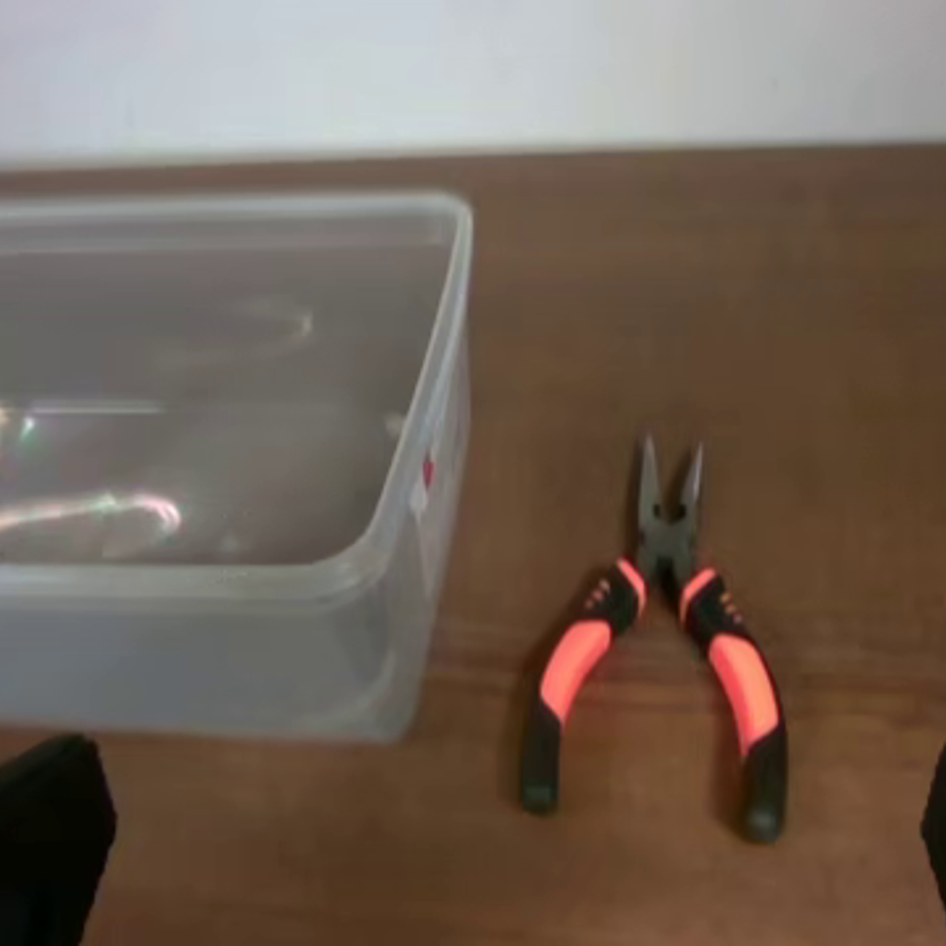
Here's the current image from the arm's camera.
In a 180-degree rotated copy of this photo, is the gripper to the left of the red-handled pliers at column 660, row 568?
No
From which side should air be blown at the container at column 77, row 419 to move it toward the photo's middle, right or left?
Left
